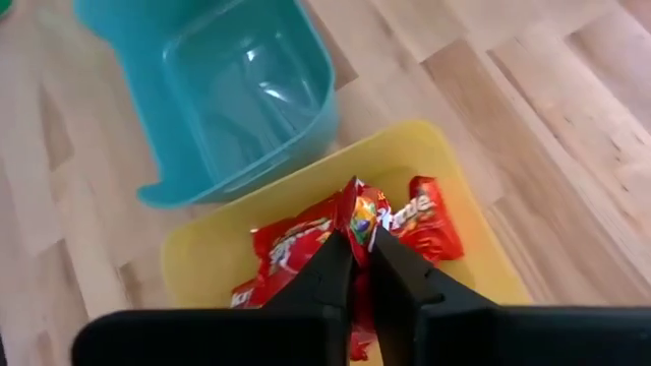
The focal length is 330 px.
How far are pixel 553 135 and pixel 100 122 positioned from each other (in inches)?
15.54

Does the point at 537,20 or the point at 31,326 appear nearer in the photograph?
the point at 537,20

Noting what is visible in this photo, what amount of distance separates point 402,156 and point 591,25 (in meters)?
0.168

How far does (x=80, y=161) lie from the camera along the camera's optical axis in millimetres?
319

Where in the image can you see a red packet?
[358, 216]

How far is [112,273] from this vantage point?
0.949 ft

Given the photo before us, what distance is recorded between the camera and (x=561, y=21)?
0.783 ft

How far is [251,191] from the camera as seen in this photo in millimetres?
213

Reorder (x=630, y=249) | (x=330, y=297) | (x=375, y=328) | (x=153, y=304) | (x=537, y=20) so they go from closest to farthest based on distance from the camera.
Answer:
1. (x=330, y=297)
2. (x=375, y=328)
3. (x=630, y=249)
4. (x=537, y=20)
5. (x=153, y=304)

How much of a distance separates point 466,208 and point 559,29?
0.154 m

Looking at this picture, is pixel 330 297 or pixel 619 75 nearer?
pixel 330 297

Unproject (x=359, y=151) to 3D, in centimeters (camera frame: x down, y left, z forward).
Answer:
(-1.8, -1.6, 19.5)

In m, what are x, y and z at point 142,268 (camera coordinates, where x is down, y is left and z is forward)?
(0.075, 0.164, 0.283)

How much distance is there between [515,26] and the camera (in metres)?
0.246

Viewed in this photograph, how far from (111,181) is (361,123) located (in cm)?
23.9

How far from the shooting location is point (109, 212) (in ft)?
0.988

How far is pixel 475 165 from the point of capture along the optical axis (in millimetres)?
236

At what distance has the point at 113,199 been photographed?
0.302 m
